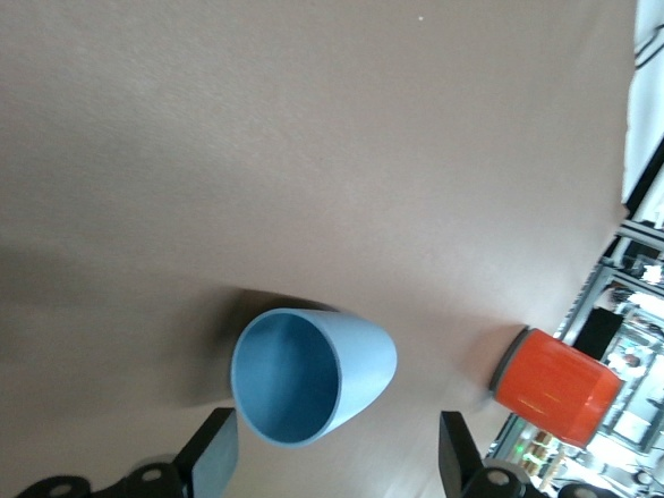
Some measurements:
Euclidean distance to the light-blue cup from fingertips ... 13.6 centimeters
